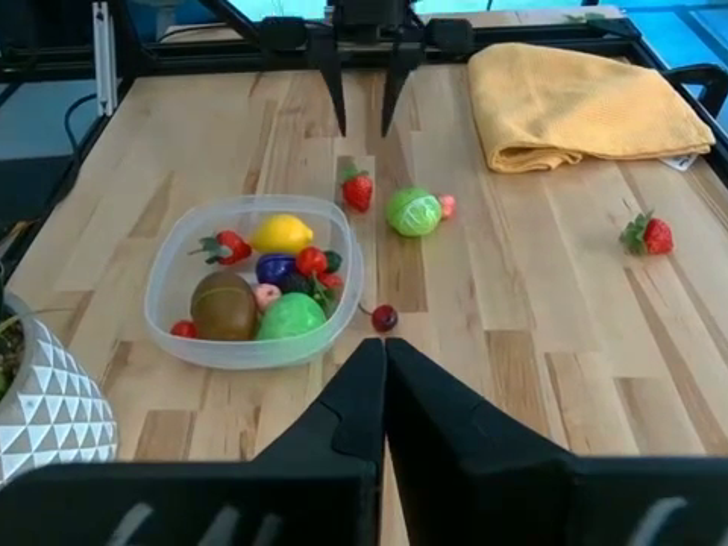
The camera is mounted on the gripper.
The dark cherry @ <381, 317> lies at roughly 0.40 metres from the camera.
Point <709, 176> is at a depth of 0.53 metres.
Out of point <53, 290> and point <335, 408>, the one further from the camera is point <53, 290>.
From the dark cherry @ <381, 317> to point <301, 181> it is 0.21 metres.
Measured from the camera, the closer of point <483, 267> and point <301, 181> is point <483, 267>.
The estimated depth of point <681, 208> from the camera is 0.50 metres.
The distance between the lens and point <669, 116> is 0.56 metres.
